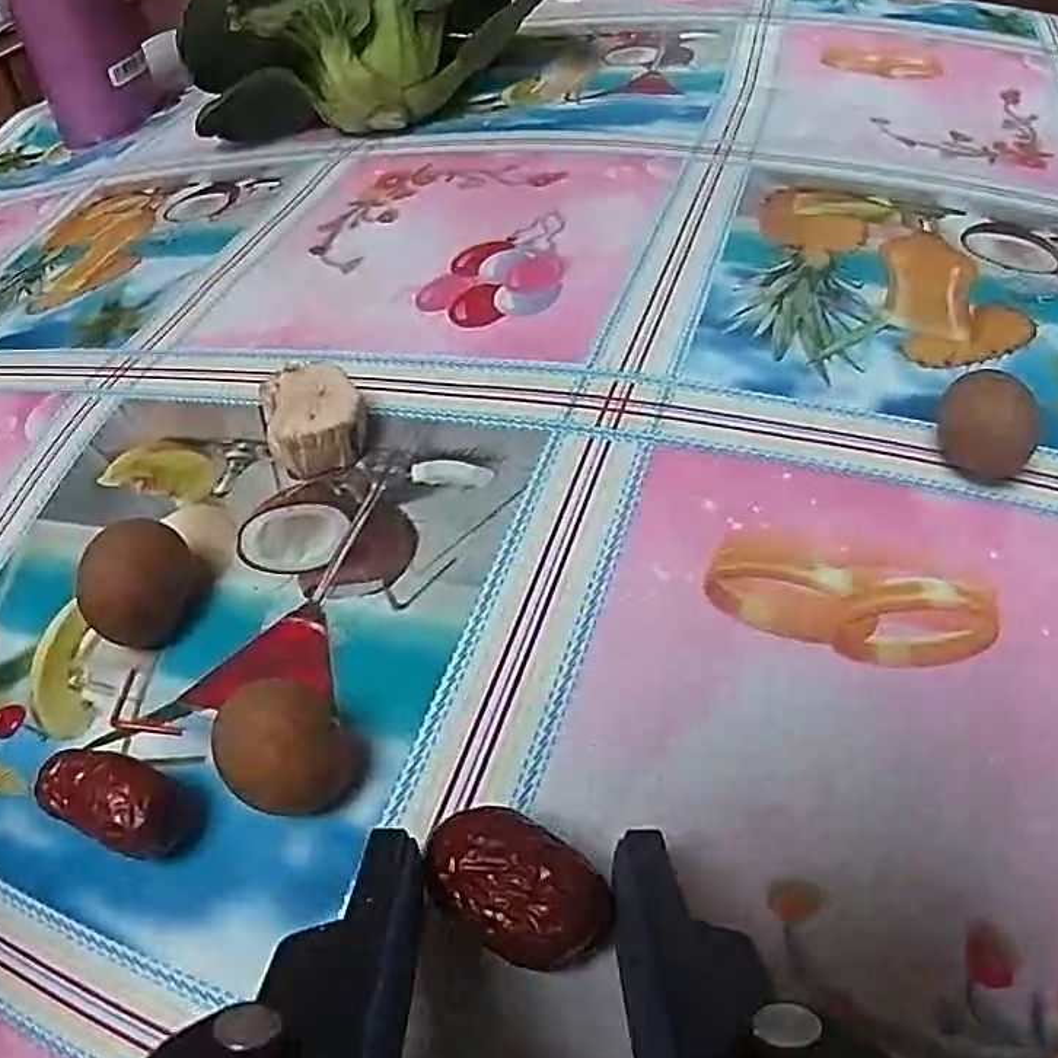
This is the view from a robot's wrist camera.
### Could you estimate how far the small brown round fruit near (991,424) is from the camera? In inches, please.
Depth: 5.9 in.

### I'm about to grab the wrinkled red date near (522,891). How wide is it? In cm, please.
1.8 cm, roughly.

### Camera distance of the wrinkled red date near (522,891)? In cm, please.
Around 11.8 cm.

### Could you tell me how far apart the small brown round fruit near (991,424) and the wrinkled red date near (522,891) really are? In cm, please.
Approximately 12.0 cm.

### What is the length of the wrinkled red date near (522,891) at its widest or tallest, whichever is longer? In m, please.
Probably 0.027 m.

